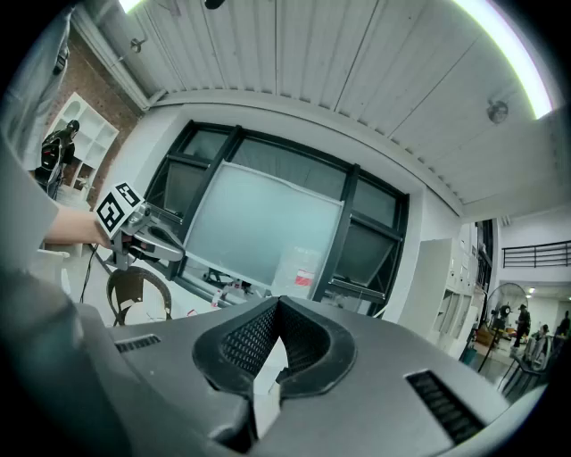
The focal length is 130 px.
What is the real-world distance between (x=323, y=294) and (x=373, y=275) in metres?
0.834

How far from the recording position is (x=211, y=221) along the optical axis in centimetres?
141.9

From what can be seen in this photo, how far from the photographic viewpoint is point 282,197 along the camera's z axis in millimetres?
1485

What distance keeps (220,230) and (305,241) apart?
0.944 m

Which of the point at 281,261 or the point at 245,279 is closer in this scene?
the point at 281,261

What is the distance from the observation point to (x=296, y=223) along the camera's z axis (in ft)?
4.805

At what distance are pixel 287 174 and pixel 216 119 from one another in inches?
51.10

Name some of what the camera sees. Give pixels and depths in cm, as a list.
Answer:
- bottle (300,270): 83.5 cm

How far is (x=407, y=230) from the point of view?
1393 mm

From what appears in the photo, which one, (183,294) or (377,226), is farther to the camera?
(377,226)

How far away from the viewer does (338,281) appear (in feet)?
4.388

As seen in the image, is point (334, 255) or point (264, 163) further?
point (264, 163)

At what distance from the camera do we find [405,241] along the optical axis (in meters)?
1.373

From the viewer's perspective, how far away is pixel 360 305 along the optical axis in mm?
1628

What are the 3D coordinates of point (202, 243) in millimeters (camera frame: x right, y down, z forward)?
(-954, 171, 1390)

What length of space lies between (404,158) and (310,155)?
118.5cm

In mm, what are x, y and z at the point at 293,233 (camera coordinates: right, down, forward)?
(77, 57, 1451)

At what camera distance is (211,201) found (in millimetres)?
1443
